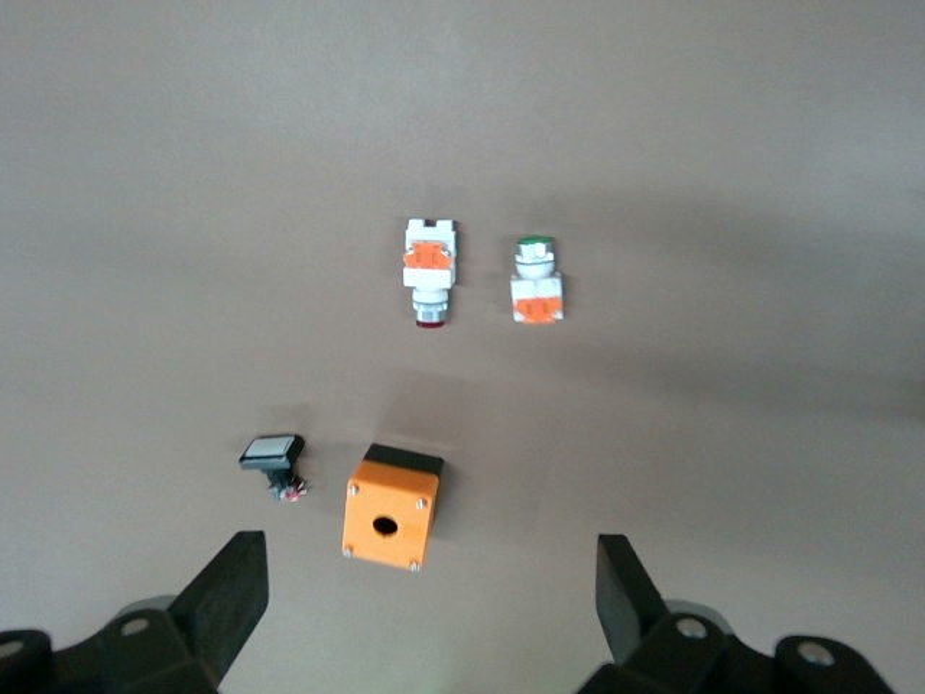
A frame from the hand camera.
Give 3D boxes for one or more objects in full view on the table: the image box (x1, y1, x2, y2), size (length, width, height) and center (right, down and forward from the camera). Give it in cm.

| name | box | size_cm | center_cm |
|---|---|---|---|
| orange box | [343, 444, 444, 571] | [8.1, 7.3, 6.3] | [-5.9, 13.8, 49.8] |

